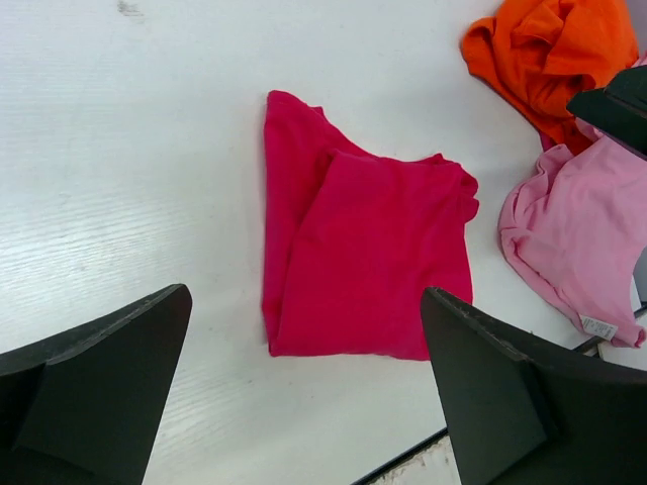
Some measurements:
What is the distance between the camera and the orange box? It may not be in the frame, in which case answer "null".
null

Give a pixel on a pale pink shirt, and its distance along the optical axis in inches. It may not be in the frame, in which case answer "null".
(x=576, y=238), 19.7 inches

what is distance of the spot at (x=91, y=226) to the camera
About 11.2 inches

